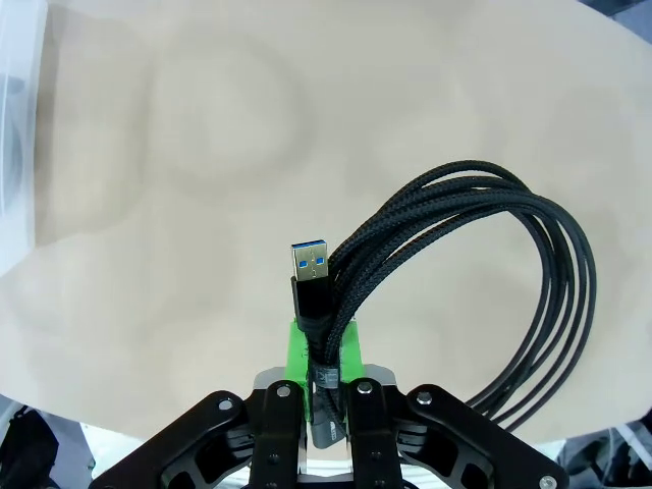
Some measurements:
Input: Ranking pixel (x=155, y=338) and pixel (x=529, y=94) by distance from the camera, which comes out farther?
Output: pixel (x=155, y=338)
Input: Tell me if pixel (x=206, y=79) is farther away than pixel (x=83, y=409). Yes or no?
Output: no
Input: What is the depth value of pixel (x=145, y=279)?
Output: about 34.8 cm
